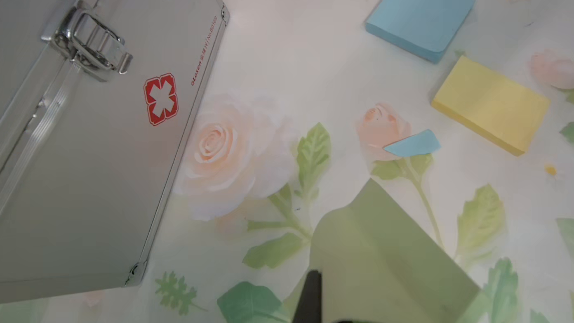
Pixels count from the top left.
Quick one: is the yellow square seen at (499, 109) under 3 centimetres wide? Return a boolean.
False

